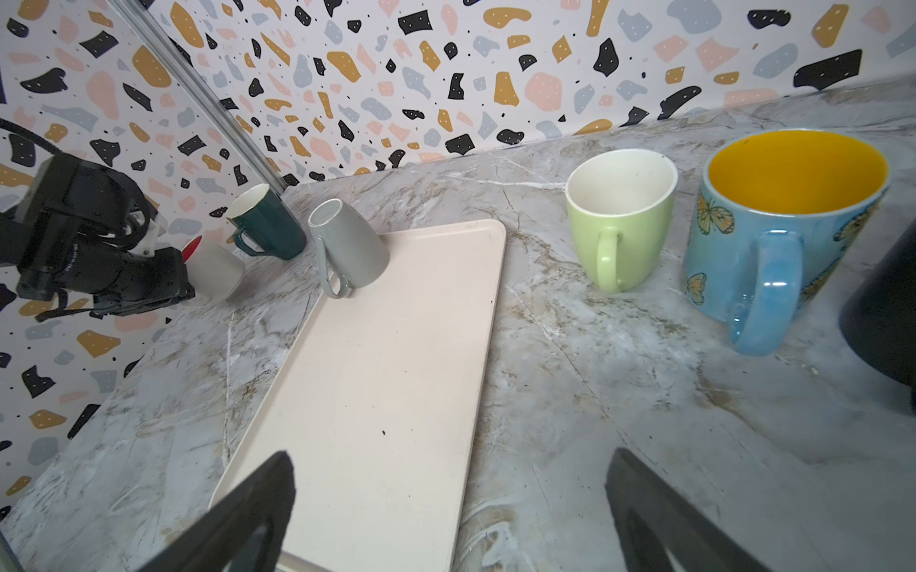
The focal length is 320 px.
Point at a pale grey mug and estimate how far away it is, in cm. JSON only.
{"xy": [351, 247], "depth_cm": 42.3}
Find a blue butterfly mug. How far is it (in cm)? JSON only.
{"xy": [793, 187], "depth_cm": 23.1}
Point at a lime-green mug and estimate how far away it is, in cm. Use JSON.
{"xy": [621, 185], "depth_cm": 29.6}
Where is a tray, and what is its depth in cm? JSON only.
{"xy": [367, 410], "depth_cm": 33.9}
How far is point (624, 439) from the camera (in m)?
0.244
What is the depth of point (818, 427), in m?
0.209
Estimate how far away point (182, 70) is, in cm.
66.4
